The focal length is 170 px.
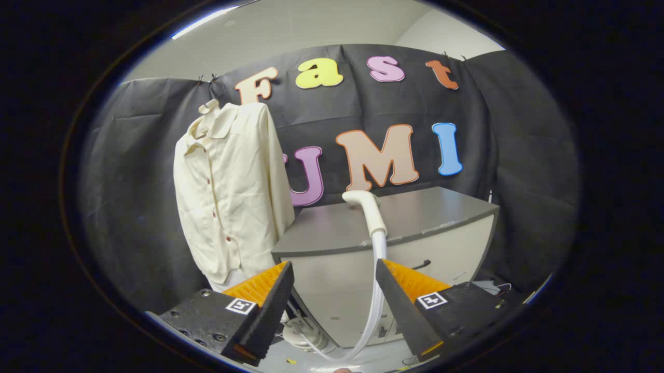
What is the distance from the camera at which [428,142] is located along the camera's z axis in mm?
662

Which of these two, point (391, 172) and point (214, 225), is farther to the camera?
point (391, 172)

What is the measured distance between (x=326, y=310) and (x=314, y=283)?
6.00 inches

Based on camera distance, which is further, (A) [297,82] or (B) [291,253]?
(A) [297,82]

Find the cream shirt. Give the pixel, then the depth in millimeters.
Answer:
(230, 191), 359 millimeters

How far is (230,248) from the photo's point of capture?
38.3 cm

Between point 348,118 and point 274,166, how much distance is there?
0.450 meters

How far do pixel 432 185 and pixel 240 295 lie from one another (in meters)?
0.828

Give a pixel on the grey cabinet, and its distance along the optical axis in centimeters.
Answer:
[415, 212], 41.2 centimeters

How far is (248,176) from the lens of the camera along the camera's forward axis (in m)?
0.355

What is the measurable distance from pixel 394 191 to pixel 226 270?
29.87 inches

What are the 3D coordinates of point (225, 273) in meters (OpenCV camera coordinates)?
(-0.366, 0.316, 0.388)

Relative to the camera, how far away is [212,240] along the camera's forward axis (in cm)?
37.6

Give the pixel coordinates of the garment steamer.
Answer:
[367, 207]

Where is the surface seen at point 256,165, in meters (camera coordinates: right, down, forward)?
(-0.188, -0.068, 0.356)

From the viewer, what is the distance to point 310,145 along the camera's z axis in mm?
708

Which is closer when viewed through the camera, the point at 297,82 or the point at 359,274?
the point at 359,274

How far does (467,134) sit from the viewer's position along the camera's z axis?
0.618 m

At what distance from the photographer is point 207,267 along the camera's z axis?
0.387 m

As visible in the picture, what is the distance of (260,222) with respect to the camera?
36.7cm
